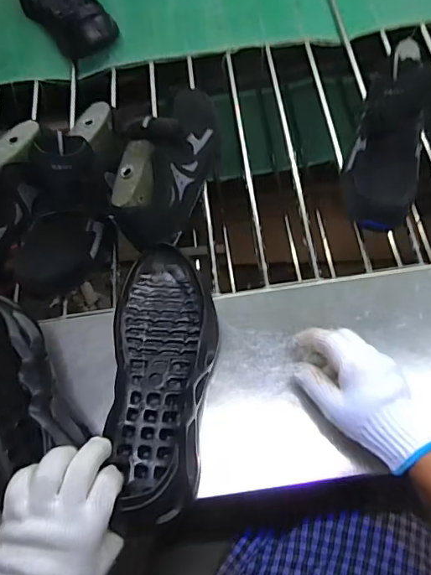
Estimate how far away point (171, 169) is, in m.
0.599
